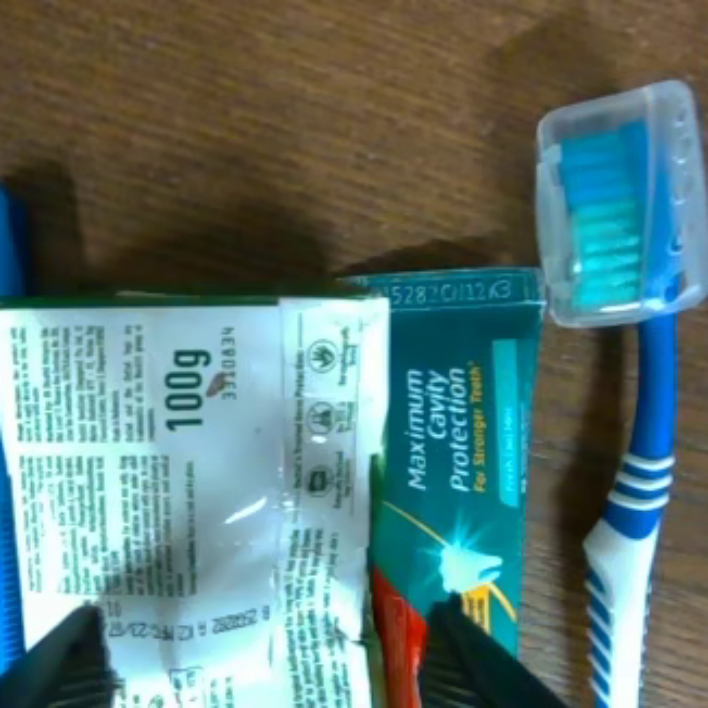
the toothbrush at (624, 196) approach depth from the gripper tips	44 mm.
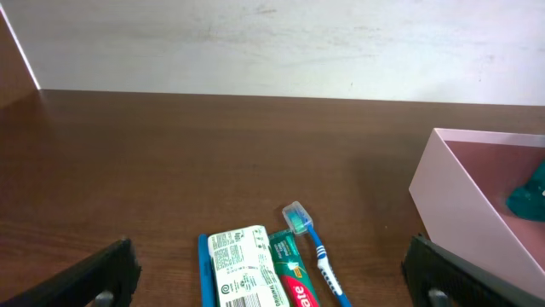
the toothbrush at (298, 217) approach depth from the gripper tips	172 mm.
